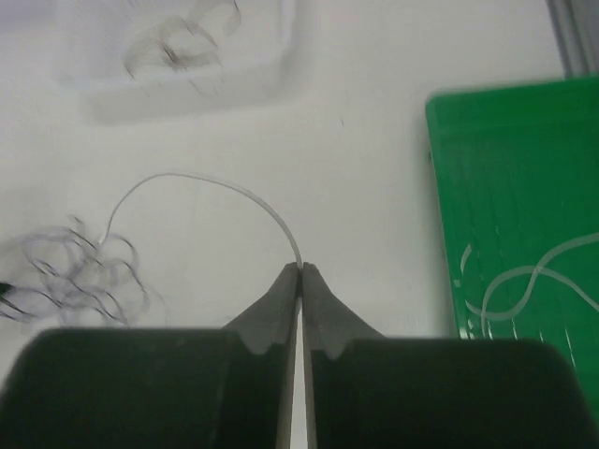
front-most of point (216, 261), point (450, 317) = point (450, 317)
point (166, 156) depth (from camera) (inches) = 22
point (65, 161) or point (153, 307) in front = point (153, 307)
